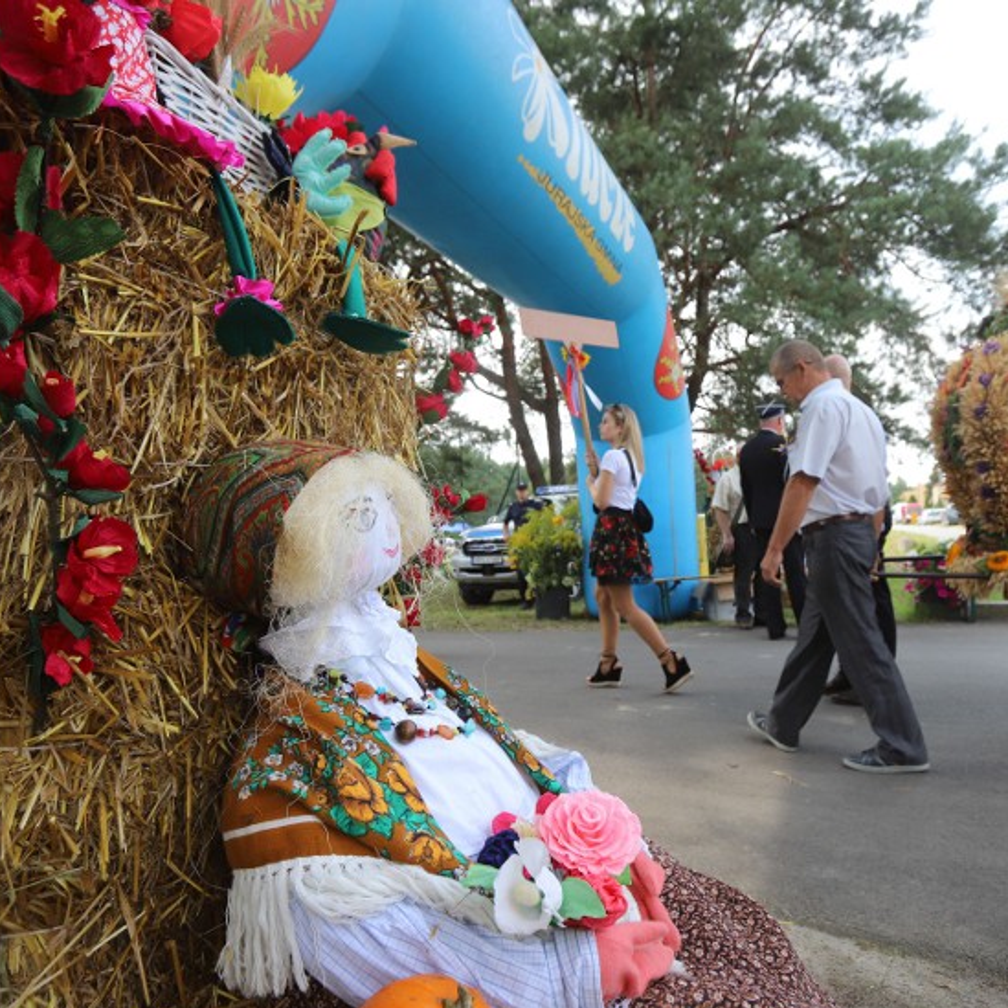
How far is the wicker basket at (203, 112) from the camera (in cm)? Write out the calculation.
Edge pixels: (145, 36), (276, 182)
Physical size ~ 33.2 cm
Size in the image = sqrt((276 - 145)**2 + (182 - 36)**2) = 196 px
Focal length ~ 880 px
Distance from the camera = focal length * physical size / size in the image = 880 * 33.2 / 196 = 149.1 cm
